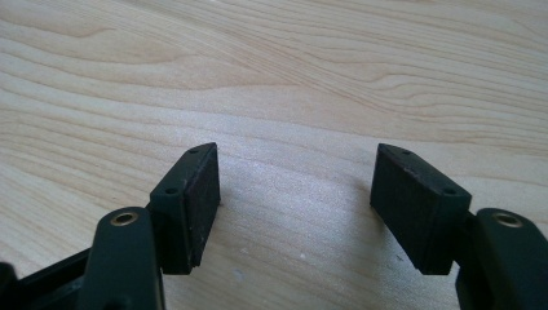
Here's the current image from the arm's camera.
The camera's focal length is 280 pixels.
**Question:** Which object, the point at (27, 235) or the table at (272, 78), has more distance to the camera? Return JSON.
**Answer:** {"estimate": "table at (272, 78)"}

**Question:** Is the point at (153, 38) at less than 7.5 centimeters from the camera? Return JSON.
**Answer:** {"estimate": false}

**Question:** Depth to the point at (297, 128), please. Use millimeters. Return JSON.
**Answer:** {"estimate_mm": 126}

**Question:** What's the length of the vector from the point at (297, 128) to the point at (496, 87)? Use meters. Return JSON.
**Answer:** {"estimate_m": 0.104}

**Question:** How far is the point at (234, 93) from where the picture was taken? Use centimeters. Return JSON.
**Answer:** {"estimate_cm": 13.5}

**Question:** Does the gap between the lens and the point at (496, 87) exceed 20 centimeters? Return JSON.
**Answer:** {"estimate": false}

